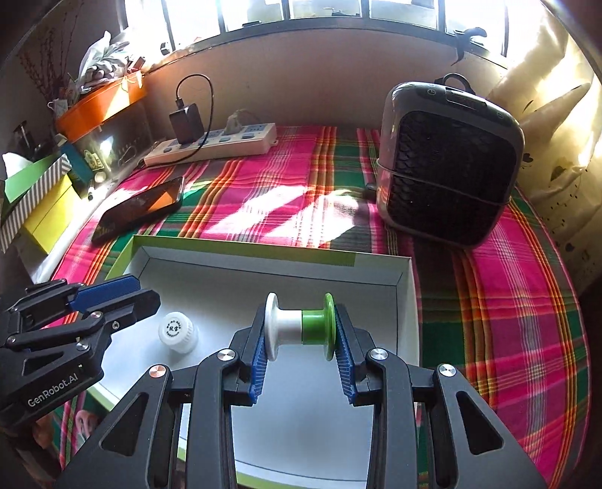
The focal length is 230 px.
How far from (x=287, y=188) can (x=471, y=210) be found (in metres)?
0.193

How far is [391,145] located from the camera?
148 millimetres

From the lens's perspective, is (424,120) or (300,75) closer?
(424,120)

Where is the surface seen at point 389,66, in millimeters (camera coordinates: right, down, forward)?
(156, -323, 282)

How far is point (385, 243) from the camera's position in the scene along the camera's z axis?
7.75 inches

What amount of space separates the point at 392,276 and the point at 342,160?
199 mm

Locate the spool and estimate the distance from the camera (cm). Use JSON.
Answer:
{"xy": [301, 325], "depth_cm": 9.7}

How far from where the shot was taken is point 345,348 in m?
0.084

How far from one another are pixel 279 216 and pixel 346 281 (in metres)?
0.098

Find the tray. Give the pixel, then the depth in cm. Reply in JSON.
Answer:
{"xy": [263, 256], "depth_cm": 16.9}

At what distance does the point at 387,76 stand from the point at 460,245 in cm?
33.0

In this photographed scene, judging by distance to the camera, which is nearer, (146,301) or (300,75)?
(146,301)

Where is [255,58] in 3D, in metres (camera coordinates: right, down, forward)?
(-0.085, -0.374, 0.323)

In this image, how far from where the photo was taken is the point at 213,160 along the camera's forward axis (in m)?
0.334

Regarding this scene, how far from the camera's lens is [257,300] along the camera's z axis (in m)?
0.170

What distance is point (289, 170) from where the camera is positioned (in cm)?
28.6

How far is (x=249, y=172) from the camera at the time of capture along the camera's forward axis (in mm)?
290

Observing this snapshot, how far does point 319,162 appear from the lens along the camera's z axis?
29.5 cm
